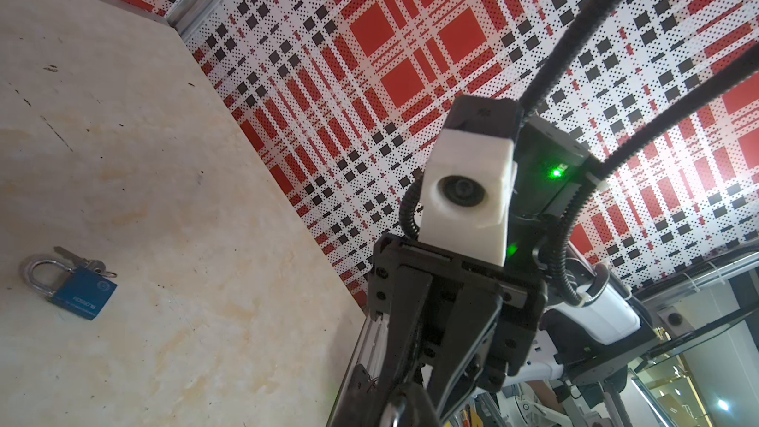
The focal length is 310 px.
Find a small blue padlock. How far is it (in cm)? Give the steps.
Position in the image: (84, 292)
Endpoints: (57, 305), (79, 257)
Size in pixels = sqrt((79 - 57)^2 + (305 - 257)^2) = 53 px
Actual size ≈ 4.9 cm
Distance from the camera = focal length * actual size / size in pixels = 310 * 4.9 / 53 = 28.7 cm
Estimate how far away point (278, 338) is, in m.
0.474
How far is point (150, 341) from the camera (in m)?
0.320
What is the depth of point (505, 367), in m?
0.182
